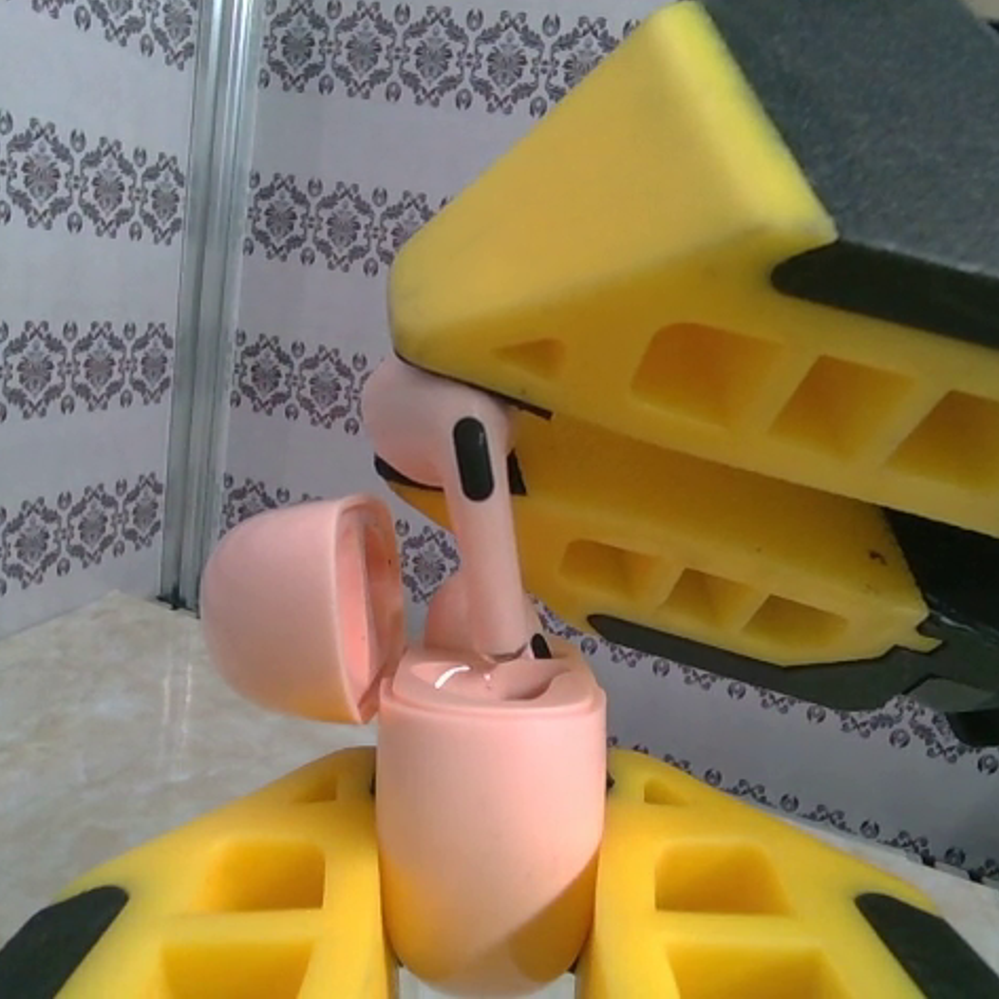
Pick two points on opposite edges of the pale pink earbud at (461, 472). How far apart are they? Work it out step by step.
Actual size ≈ 2.5 cm
Edges: (410, 366), (527, 605)
Size in the image = √((527 - 410)² + (605 - 366)²) = 266 px
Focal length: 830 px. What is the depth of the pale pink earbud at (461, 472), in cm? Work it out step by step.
Depth = focal length · actual size / size in the image = 830 · 2.5 / 266 = 7.8 cm
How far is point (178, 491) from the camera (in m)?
0.761
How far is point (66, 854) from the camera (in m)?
0.425
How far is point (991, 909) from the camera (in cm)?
50.3
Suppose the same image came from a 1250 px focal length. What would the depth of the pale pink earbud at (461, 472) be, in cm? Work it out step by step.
Depth = focal length · actual size / size in the image = 1250 · 2.5 / 266 = 11.7 cm
